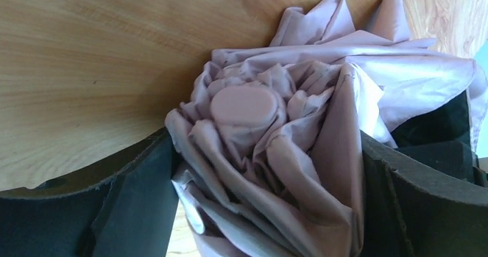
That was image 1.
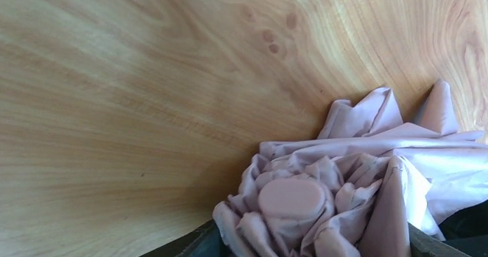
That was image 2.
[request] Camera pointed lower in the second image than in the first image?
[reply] no
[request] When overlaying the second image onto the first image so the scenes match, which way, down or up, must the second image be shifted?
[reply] up
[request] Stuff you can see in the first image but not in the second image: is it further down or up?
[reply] down
